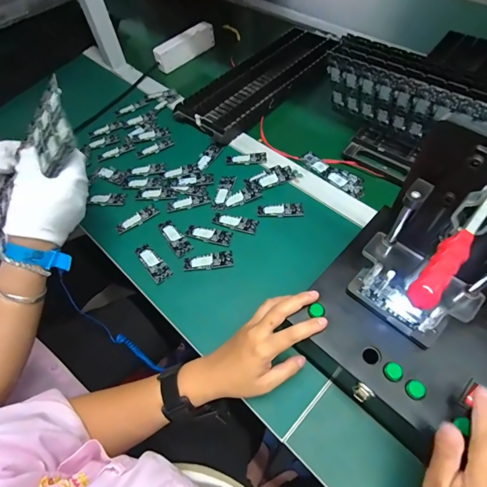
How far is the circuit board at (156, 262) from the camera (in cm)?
49.1
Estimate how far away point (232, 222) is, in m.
0.520
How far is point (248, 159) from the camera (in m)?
0.595
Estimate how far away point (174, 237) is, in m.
0.511
